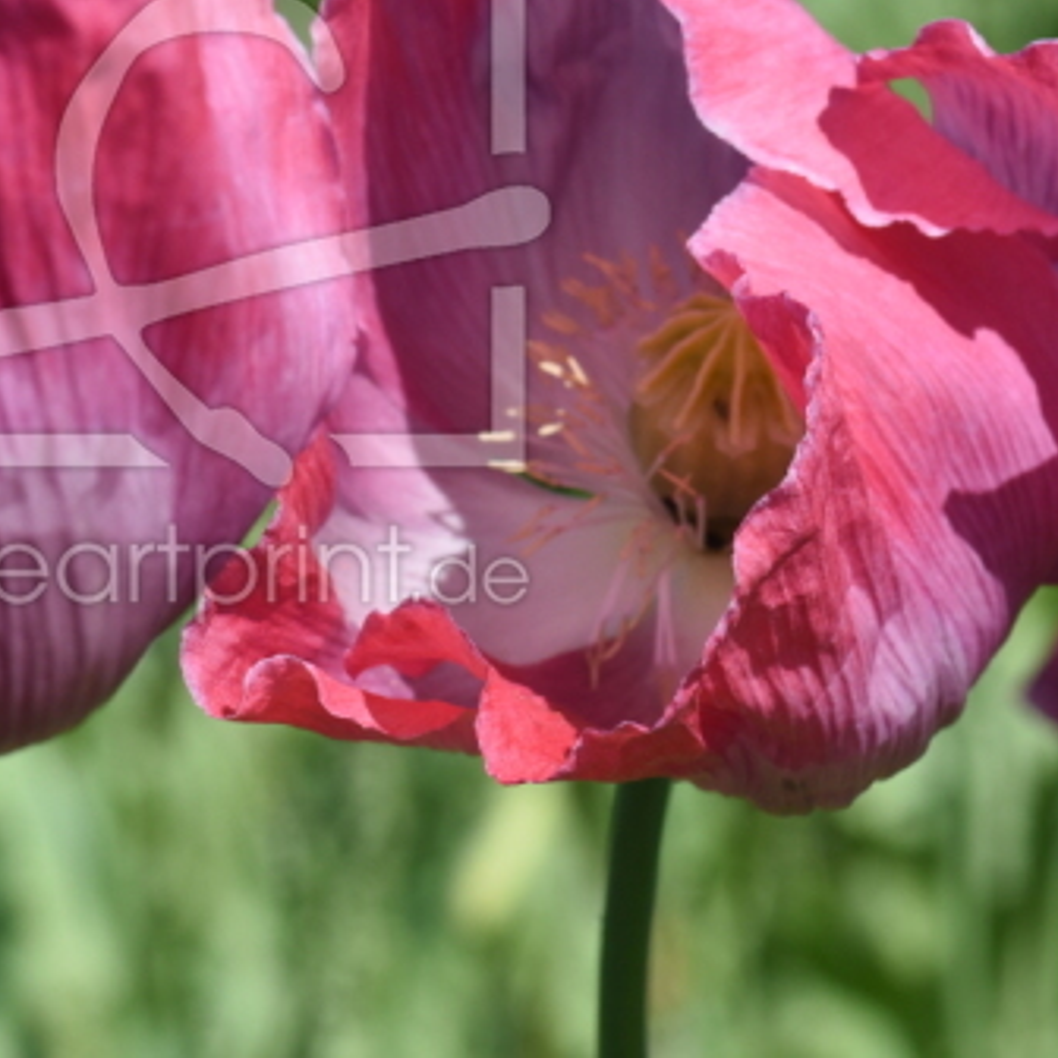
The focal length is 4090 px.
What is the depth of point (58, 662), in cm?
27.2
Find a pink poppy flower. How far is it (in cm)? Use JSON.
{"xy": [703, 307], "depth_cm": 32.2}
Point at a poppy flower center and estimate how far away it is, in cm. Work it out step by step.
Position in the image: (710, 417)
Opposite edges: (697, 294), (722, 540)
Size in the image = √((722 - 697)² + (540 - 294)²) = 247 px
Real size ≈ 1.9 cm
Distance from the camera = focal length · real size / size in the image = 4090 · 1.9 / 247 = 31.5 cm
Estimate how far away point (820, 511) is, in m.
0.28
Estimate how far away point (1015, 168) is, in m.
0.31
